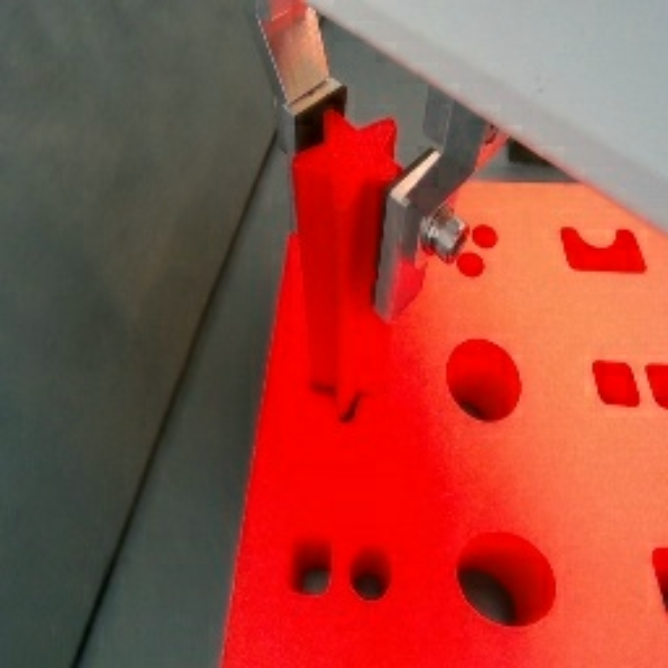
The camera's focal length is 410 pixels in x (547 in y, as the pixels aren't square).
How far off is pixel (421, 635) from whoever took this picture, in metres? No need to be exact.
0.15 metres or so.
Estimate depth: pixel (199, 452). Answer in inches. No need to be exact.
It's 10 inches away.
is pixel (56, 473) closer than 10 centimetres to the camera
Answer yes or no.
No.
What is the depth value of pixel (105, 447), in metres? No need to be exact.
It's 0.22 metres away.
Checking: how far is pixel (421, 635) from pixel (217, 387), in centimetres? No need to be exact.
Just about 17 centimetres.
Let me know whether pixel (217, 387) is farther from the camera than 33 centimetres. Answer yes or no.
No.
